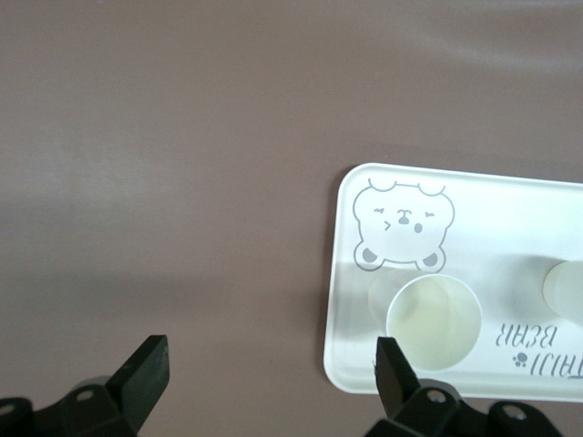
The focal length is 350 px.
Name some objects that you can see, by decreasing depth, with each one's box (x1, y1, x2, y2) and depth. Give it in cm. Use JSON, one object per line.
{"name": "white tray", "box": [324, 164, 583, 401], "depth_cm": 35.5}
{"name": "white plastic cup", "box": [543, 261, 583, 325], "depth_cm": 34.8}
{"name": "white plastic cup", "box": [368, 269, 482, 371], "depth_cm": 33.8}

